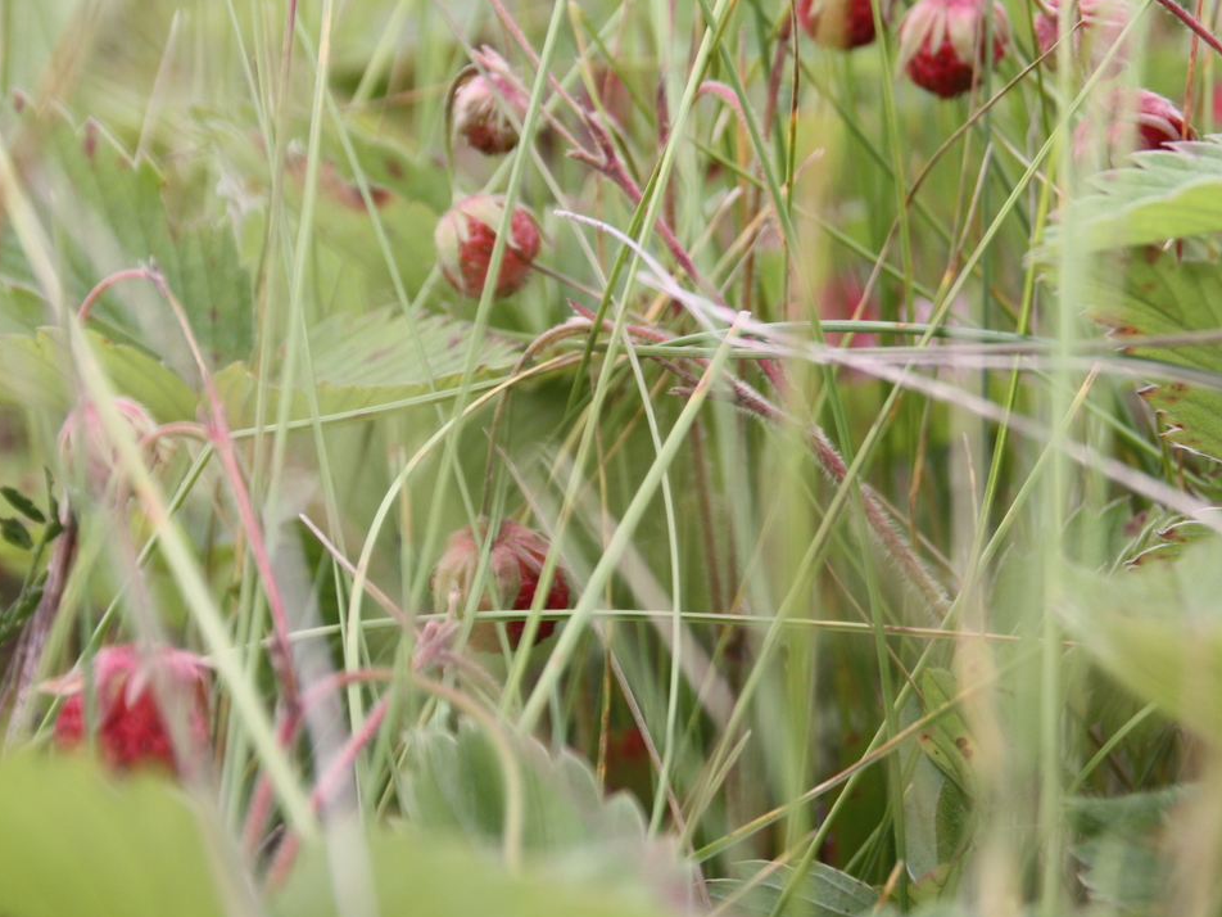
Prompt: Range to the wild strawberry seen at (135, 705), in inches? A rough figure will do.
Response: 8

